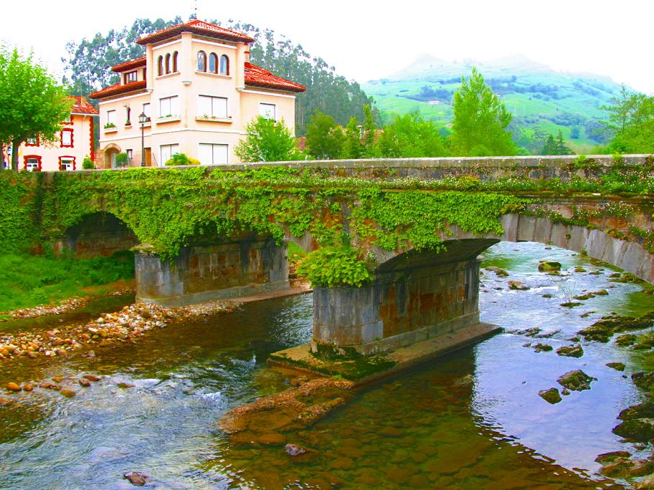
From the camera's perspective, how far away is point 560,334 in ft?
82.8

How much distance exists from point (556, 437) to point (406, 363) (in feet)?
20.5

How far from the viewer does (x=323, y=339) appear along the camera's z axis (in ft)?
70.4

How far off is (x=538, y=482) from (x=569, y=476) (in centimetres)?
80

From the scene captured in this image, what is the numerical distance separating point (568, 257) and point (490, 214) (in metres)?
30.4

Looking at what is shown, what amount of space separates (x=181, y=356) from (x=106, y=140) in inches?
1161

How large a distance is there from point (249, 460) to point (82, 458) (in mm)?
4135

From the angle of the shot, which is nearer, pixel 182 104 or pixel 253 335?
pixel 253 335

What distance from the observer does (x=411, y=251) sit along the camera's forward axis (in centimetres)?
2005

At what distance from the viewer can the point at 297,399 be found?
1855cm

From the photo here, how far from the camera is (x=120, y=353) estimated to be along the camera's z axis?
78.0 feet

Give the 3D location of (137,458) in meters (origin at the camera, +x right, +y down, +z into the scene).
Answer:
(-4.67, 5.27, 15.22)

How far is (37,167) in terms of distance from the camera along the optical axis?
182 feet

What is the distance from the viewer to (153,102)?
42391 millimetres

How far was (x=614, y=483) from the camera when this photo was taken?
44.9ft

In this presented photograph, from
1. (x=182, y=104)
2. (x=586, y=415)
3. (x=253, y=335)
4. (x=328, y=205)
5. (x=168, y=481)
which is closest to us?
(x=168, y=481)

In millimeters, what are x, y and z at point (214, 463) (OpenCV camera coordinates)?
(-2699, 5268, 14850)

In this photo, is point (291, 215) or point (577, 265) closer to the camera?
point (291, 215)

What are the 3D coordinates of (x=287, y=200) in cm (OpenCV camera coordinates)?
(-147, -163, 2288)

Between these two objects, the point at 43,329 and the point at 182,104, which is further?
the point at 182,104

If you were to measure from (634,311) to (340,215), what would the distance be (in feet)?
52.0

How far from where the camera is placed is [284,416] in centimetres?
1727

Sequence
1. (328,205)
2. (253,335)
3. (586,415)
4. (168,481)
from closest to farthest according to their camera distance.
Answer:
(168,481), (586,415), (328,205), (253,335)
